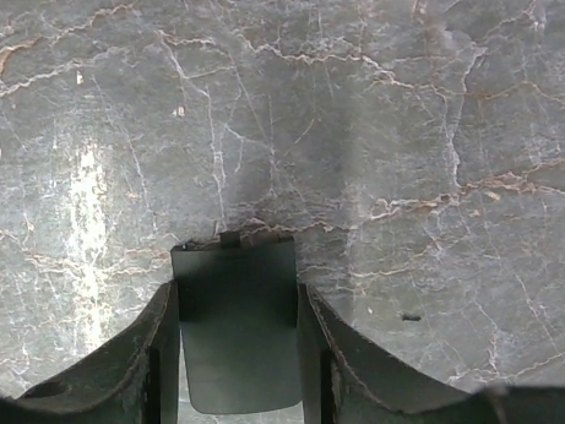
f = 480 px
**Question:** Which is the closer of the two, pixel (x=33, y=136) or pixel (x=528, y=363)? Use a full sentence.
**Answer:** The nearer to the camera, of pixel (x=33, y=136) and pixel (x=528, y=363), is pixel (x=33, y=136).

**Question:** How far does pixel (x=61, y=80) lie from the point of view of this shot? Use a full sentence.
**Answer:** The image puts pixel (x=61, y=80) at a depth of 13.7 cm.

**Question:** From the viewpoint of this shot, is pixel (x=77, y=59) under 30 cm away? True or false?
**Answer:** True

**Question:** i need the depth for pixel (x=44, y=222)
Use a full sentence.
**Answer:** In camera coordinates, pixel (x=44, y=222) has a depth of 14.4 cm.

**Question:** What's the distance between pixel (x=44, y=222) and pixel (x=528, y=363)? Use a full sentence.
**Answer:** Pixel (x=528, y=363) lies at a distance from pixel (x=44, y=222) of about 16.3 cm.

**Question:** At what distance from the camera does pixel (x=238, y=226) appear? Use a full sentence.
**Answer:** Relative to the camera, pixel (x=238, y=226) sits at a depth of 14.8 cm.

